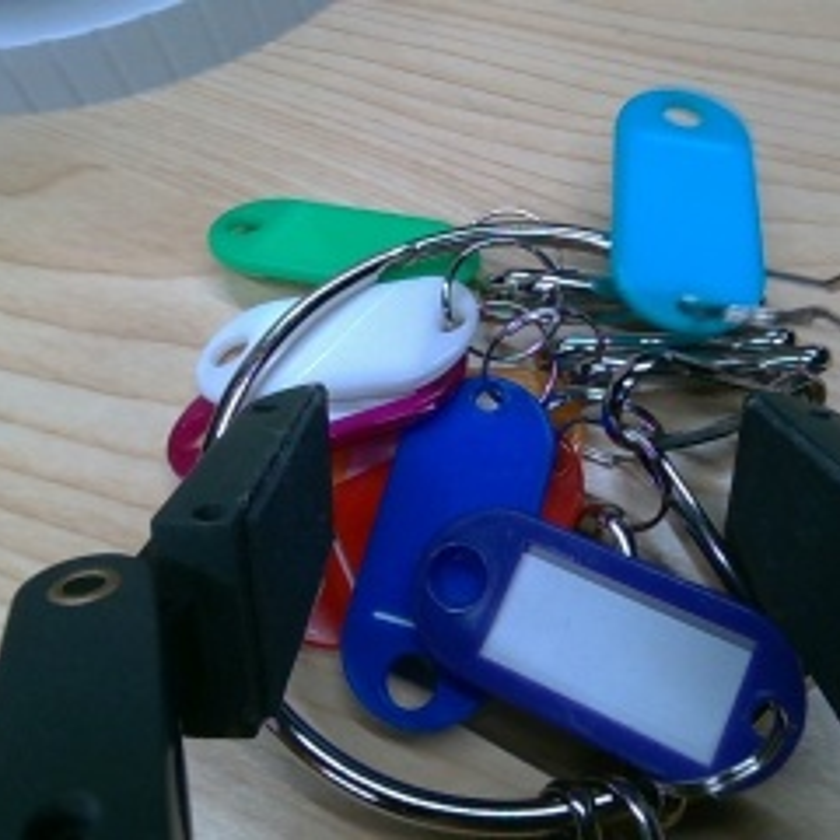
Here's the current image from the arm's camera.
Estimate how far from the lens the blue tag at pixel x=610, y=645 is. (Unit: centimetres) Estimated at 9.1 cm.
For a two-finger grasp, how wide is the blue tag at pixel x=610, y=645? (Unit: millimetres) 21 mm or so.
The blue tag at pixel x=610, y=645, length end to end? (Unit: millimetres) I'd put the blue tag at pixel x=610, y=645 at 48 mm.
